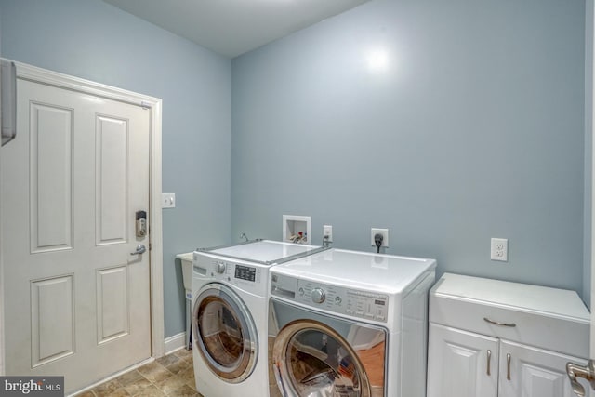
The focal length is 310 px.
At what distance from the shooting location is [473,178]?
1.76m

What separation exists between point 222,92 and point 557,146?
2521 mm

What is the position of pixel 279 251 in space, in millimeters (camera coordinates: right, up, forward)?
(-117, -342, 2023)

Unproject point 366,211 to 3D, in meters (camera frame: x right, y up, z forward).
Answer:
(0.48, -0.09, 2.16)

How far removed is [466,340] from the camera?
1.45 metres

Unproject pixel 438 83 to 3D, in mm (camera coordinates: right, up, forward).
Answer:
(839, 686, 1866)

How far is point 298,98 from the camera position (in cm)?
250

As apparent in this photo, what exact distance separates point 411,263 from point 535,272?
61cm

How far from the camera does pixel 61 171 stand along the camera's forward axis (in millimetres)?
1945

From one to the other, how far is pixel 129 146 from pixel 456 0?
7.61 feet

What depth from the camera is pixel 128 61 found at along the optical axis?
2.26 m

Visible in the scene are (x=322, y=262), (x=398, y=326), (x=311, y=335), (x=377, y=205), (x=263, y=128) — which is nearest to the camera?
(x=398, y=326)

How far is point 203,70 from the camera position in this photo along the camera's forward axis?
108 inches

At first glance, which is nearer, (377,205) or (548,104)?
(548,104)

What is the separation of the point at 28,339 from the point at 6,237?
0.62 metres

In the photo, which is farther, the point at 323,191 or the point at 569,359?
the point at 323,191

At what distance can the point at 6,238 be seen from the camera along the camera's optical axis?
175cm

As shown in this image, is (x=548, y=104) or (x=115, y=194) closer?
(x=548, y=104)

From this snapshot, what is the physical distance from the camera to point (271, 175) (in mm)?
2674

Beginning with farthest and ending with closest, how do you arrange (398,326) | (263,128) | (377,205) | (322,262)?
(263,128) > (377,205) > (322,262) > (398,326)

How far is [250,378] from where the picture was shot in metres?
1.63

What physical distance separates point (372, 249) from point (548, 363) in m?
1.05

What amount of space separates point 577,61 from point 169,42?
8.65 ft
